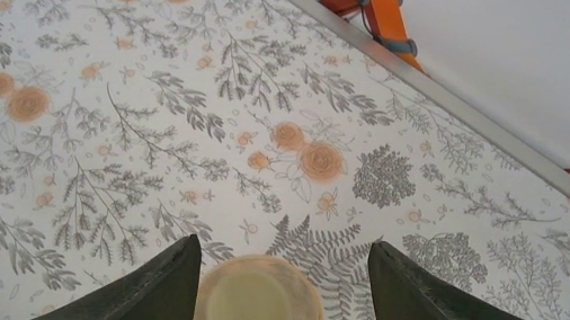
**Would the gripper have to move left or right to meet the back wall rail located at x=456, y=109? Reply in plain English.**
The back wall rail located at x=456, y=109 is positioned to the gripper's right.

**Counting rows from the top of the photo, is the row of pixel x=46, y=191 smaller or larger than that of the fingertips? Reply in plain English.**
The row number is smaller for pixel x=46, y=191.

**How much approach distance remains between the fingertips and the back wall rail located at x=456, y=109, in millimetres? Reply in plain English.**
Measured along the approach axis, the fingertips are short of the back wall rail located at x=456, y=109 by 273 millimetres.

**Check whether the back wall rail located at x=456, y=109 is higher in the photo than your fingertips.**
Yes.

